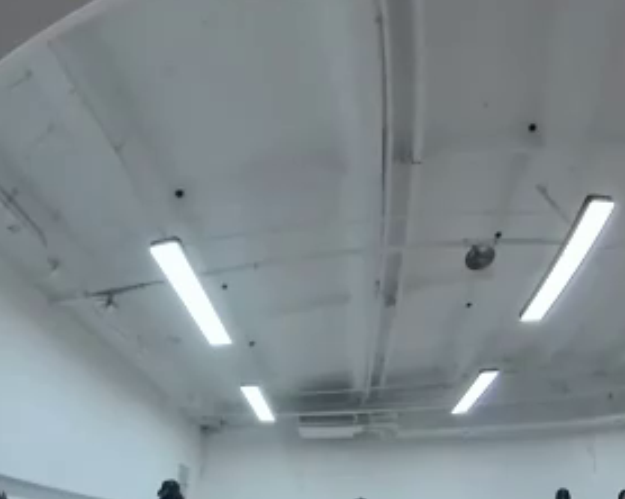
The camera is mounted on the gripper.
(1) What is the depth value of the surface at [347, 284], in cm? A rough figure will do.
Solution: It's roughly 310 cm from the lens.
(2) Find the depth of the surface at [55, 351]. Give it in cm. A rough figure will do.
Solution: Depth: 217 cm.
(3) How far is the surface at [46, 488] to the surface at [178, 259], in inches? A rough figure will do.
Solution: Straight line: 86 in.
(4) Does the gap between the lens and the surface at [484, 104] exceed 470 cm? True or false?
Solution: false
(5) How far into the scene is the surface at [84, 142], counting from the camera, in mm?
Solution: 1780 mm from the camera.
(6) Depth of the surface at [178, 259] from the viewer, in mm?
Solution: The surface at [178, 259] sits about 1931 mm away.
